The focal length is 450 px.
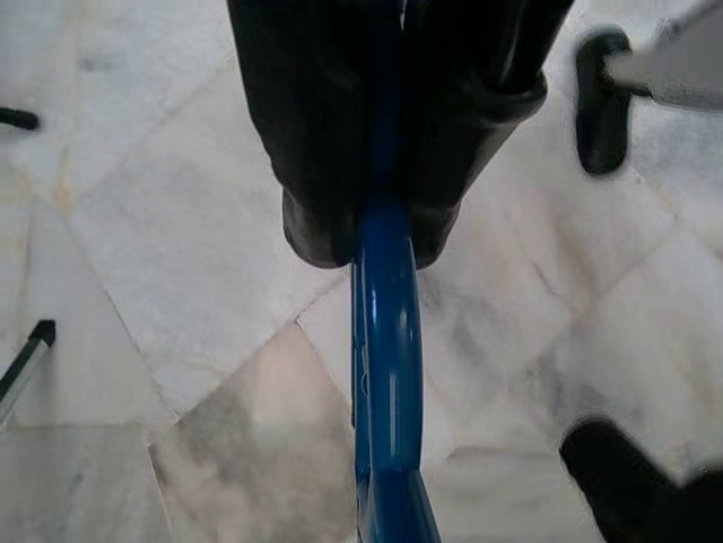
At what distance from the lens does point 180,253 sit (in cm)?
60.7

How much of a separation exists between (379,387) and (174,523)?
0.721 meters

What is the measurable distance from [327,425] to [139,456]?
0.267 metres

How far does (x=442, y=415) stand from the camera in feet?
2.103

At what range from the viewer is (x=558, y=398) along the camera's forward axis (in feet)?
2.125

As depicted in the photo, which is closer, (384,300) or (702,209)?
(384,300)

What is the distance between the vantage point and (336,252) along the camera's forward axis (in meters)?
0.085

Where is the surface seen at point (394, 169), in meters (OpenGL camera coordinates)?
(0.005, 0.017, -0.072)

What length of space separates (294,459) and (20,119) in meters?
0.570

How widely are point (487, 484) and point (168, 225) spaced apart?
577 millimetres

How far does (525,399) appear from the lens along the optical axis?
0.645 m

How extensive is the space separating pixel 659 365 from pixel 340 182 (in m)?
0.737

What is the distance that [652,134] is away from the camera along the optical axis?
0.605 m

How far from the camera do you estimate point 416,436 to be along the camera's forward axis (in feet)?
0.225

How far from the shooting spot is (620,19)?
0.581 metres

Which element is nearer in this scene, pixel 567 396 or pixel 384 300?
pixel 384 300

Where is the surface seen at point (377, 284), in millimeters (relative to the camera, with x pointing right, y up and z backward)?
(2, -1, -71)

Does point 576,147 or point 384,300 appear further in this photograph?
point 576,147

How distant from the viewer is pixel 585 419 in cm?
65.2

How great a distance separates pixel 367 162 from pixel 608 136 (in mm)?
631

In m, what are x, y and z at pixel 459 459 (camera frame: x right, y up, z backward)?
(0.137, -0.262, -0.649)
